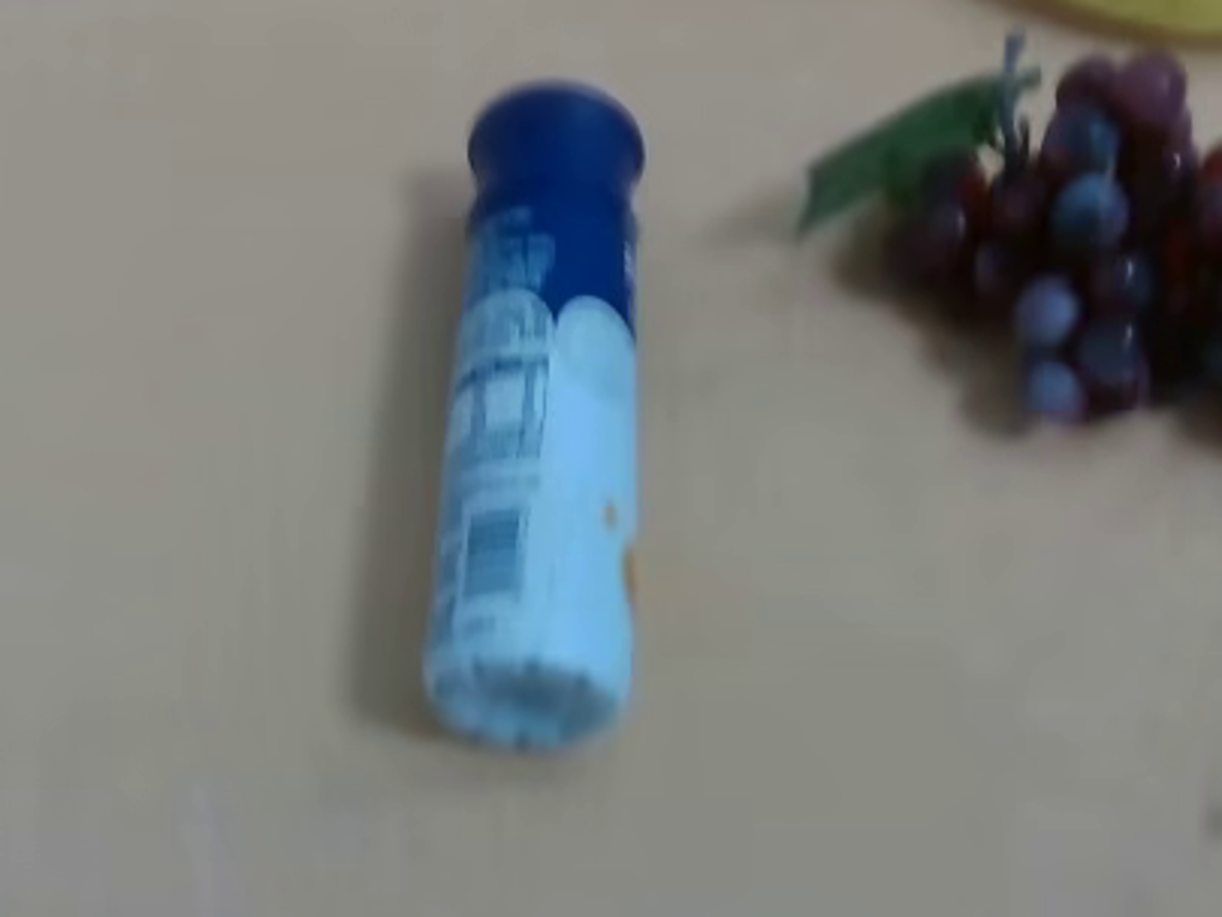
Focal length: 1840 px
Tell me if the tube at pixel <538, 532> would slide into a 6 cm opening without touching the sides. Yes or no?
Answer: Yes.
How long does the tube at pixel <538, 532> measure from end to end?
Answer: It's 17.7 cm long.
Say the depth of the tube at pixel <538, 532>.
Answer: Close to 42.6 cm.
